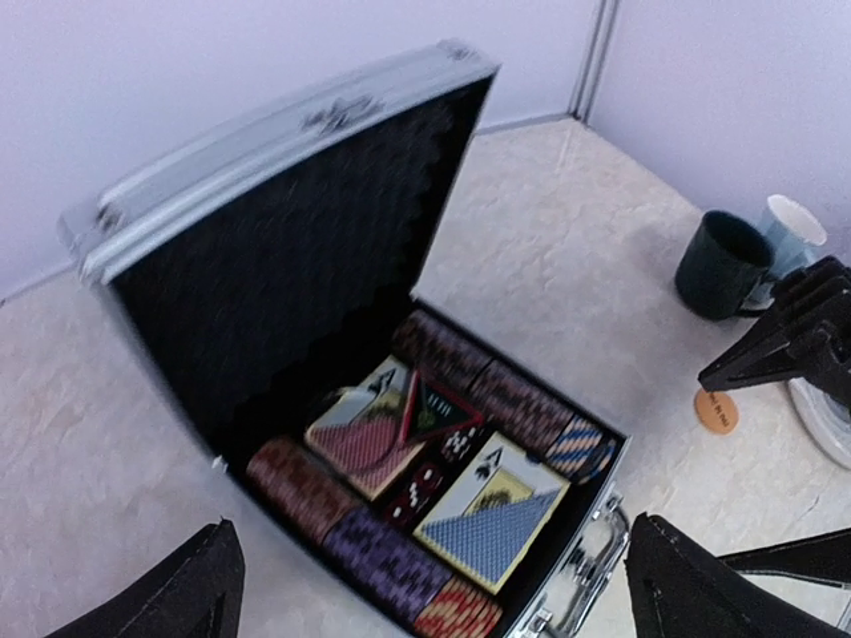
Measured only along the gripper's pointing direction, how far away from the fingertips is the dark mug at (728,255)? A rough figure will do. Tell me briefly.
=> Approx. 30 centimeters.
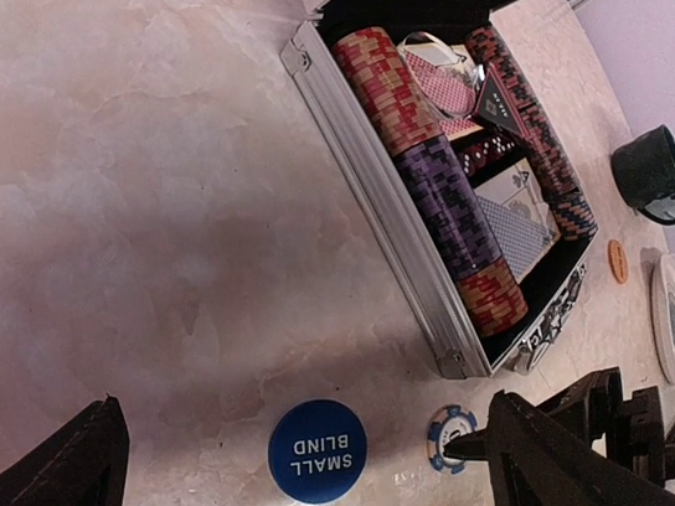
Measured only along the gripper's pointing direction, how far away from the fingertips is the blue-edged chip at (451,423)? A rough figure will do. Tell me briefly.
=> Approx. 8 centimeters.
